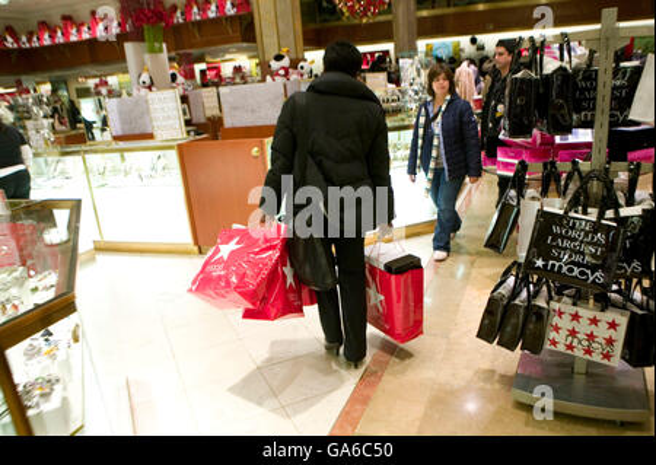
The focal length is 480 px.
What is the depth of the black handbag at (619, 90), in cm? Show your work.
Edge pixels: (573, 74), (641, 74)
True span ≈ 27.7 cm
Span in the image = 641 - 573 = 68 px
Depth = focal length × true span / span in the image = 480 × 27.7 / 68 = 195.5 cm
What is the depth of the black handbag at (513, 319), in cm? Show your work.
Edge pixels: (523, 287), (507, 350)
True span ≈ 27.6 cm
Span in the image = √((523 - 507)² + (350 - 287)²) = 65 px
Depth = focal length × true span / span in the image = 480 × 27.6 / 65 = 203.8 cm
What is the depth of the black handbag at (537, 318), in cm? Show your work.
Edge pixels: (542, 282), (530, 353)
True span ≈ 30.2 cm
Span in the image = √((542 - 530)² + (353 - 282)²) = 72 px
Depth = focal length × true span / span in the image = 480 × 30.2 / 72 = 201.3 cm
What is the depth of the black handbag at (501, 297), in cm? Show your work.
Edge pixels: (514, 260), (483, 341)
True span ≈ 37.5 cm
Span in the image = √((514 - 483)² + (341 - 260)²) = 87 px
Depth = focal length × true span / span in the image = 480 × 37.5 / 87 = 206.9 cm
